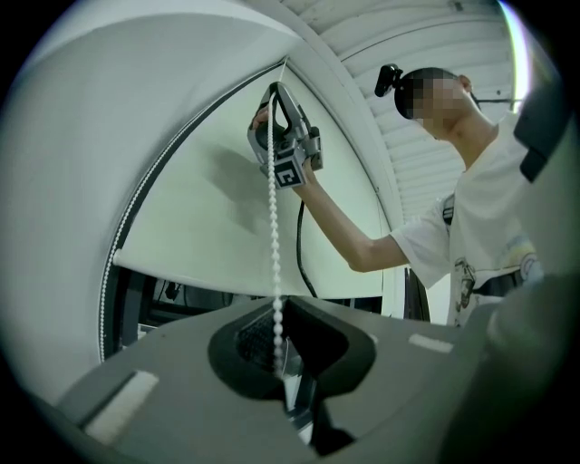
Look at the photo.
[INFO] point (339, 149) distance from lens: 0.788 metres
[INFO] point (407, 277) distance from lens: 2.064 metres
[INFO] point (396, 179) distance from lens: 1.547 metres
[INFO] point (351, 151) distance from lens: 1.009 metres
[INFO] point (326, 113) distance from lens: 0.792 metres
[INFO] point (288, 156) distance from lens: 0.197 metres
